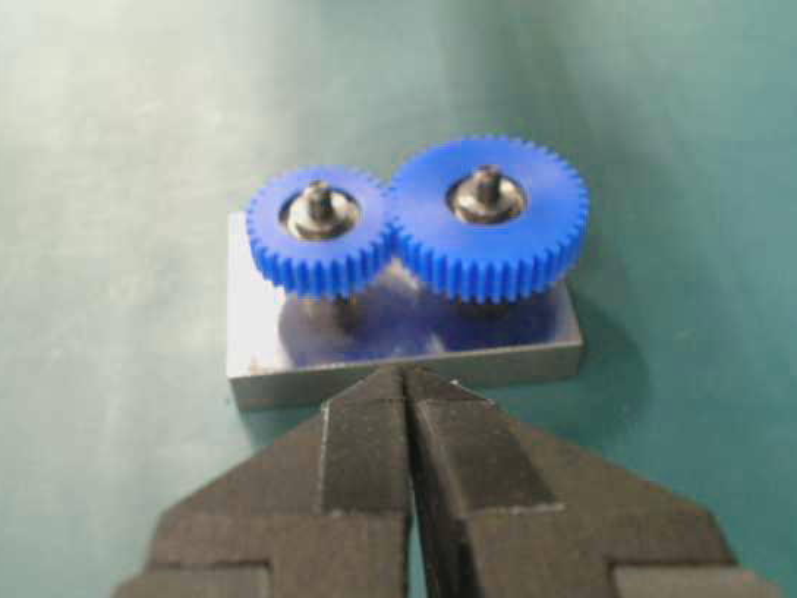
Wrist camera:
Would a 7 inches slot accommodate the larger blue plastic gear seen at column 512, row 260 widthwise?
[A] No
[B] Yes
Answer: [B]
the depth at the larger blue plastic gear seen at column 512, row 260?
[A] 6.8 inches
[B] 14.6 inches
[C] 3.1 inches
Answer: [B]
